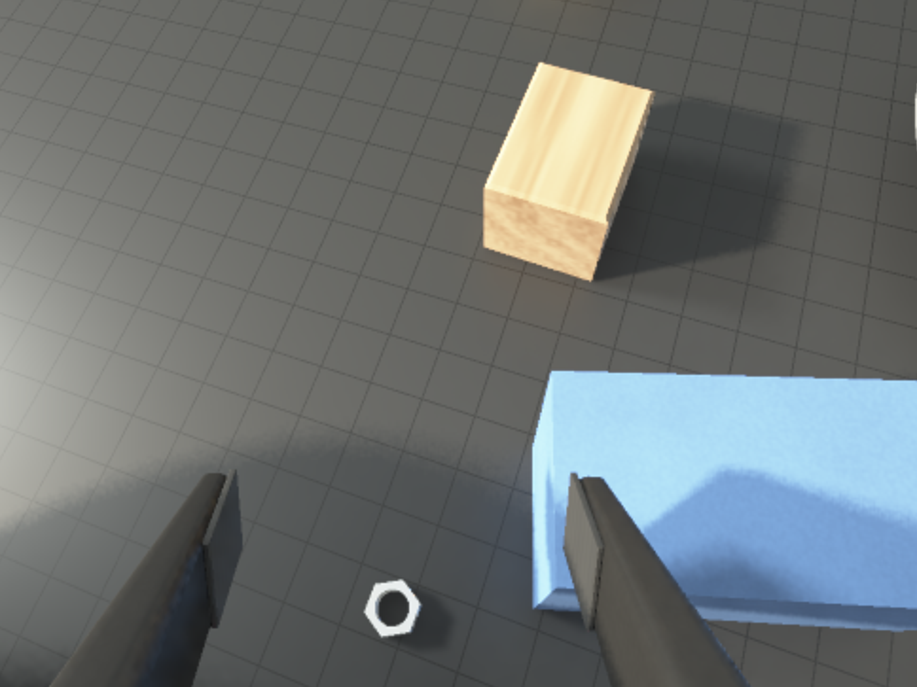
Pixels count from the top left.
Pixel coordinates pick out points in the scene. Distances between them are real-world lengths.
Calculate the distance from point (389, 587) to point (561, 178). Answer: About 91 millimeters.
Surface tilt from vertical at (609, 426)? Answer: About 90 degrees.
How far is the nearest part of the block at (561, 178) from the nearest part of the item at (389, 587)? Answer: About 79 millimeters.
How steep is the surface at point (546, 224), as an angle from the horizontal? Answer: About 90 degrees.
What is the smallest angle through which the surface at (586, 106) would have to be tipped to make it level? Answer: About 0 degrees.
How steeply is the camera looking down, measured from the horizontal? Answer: About 68 degrees.
